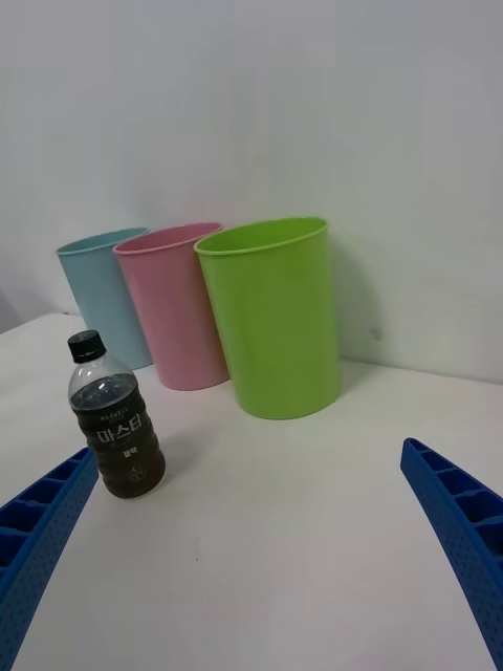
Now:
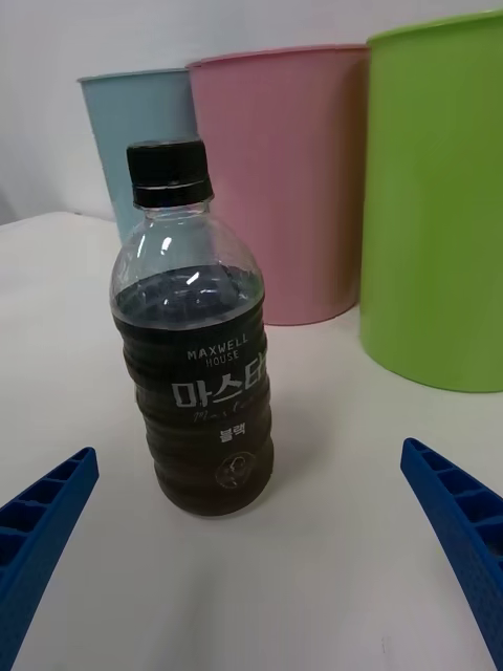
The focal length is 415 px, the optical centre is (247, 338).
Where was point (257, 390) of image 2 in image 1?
[140, 430]
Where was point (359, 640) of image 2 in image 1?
[186, 537]
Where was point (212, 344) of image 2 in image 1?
[110, 413]
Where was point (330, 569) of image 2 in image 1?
[181, 513]
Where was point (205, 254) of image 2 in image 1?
[105, 376]
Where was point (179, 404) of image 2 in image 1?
[102, 440]
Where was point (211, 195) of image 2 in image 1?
[105, 351]
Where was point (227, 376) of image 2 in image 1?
[120, 426]
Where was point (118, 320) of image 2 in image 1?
[73, 408]
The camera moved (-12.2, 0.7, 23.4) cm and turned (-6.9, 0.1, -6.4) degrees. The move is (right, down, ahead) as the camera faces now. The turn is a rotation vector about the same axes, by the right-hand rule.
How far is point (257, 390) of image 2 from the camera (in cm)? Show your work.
In image 1: (140, 430)
Lens distortion: small
Without the rotation = (140, 430) rotated by (6.9, -0.1, 6.4) degrees = (134, 367)
Parallax in x = 134 − 257 = -123 px
Pixels from centre = 134 − 247 = -113 px
Depth = (focal length × move right − pixels from centre × move ahead) / parallax = (415 × (-12.2) − (-113) × 23.4) / (-123) = (-5063 − (-2644.2)) / (-123) = -2418.8 / (-123) = 19.7 cm
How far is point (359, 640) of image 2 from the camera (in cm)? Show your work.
In image 1: (186, 537)
Lens distortion: too large to triangulate
Depth ≈ 16.8 cm
